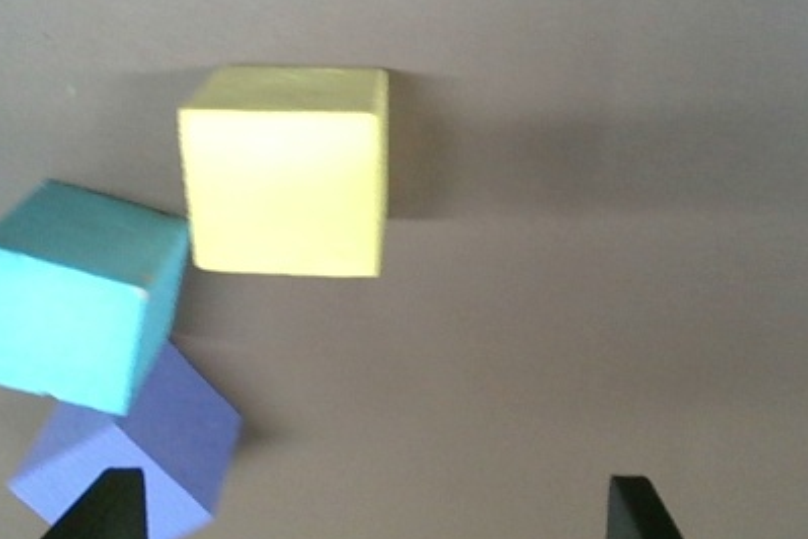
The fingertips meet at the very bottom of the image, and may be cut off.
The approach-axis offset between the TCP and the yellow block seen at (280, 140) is 9.7 cm.
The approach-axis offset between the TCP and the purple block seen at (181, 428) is 16.6 cm.
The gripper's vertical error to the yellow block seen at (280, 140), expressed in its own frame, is 7.9 cm up.
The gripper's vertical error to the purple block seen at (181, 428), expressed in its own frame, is 4.1 cm down.
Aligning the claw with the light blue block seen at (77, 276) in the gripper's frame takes 11.3 cm to the left and 3.2 cm up.
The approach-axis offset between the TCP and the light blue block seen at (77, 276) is 11.5 cm.
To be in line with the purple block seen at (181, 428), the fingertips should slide 9.5 cm to the left.
